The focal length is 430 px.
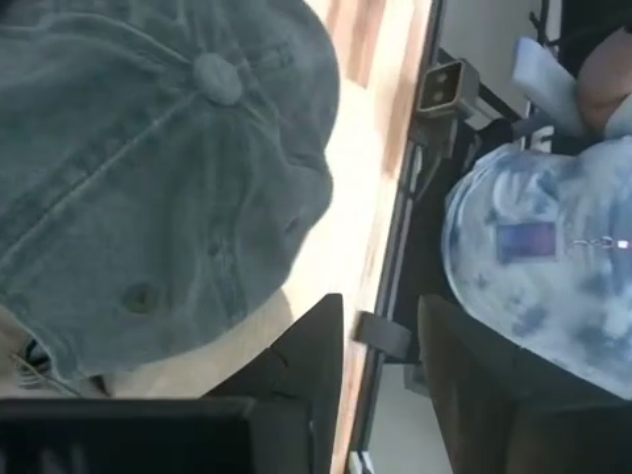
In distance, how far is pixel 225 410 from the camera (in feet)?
0.116

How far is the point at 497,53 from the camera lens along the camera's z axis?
195.8cm

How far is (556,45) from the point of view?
87.43 inches

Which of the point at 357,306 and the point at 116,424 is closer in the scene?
the point at 116,424

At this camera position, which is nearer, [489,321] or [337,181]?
[337,181]

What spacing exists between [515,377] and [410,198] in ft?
1.095

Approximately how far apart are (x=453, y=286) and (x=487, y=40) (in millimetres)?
1687

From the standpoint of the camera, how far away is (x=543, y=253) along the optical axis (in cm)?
60.6

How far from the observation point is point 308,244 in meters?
0.330

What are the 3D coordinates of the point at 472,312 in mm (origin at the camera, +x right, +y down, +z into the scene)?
(253, 122, 672)

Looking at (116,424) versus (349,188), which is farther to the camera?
(349,188)

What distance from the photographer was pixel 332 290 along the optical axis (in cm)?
34.0

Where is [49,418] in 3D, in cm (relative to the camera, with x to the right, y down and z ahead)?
(-2.2, 1.5, 3.7)

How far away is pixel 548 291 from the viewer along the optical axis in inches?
23.43

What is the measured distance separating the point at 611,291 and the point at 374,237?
0.401 metres

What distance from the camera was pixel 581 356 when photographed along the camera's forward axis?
1.897ft

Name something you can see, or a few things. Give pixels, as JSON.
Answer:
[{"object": "tie-dye shirt", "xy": [606, 256]}]

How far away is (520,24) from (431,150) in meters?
2.193
